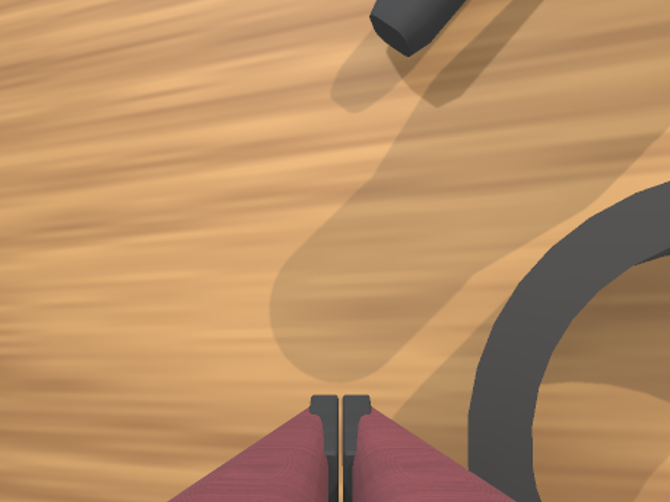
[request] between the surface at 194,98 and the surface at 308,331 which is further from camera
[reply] the surface at 194,98
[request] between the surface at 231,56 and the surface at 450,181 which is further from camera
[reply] the surface at 231,56
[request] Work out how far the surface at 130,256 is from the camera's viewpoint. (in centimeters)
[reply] roughly 15 centimetres
